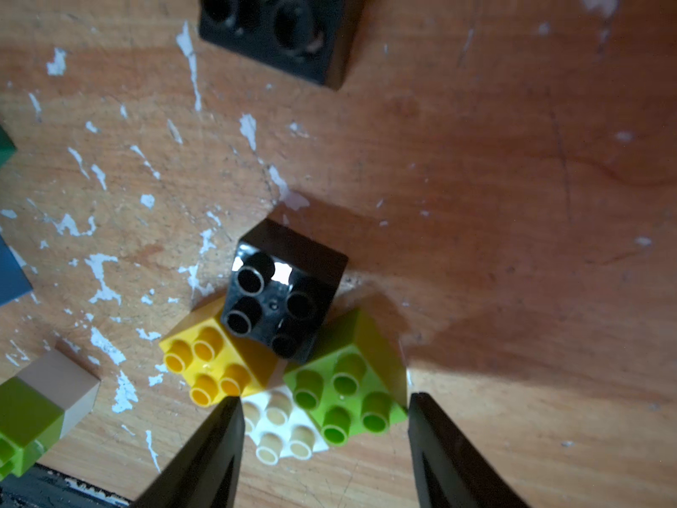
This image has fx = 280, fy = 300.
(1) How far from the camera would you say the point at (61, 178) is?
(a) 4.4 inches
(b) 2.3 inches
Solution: a
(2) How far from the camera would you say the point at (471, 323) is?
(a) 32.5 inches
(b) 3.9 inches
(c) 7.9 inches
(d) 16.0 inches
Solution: b
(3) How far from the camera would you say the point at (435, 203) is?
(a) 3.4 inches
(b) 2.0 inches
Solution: a
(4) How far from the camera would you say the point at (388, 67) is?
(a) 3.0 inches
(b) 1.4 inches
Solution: a
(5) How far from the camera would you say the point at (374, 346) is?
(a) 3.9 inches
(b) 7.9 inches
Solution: a
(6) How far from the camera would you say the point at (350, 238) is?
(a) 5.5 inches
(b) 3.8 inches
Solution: b
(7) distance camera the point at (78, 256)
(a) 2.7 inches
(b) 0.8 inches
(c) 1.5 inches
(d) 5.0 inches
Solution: d
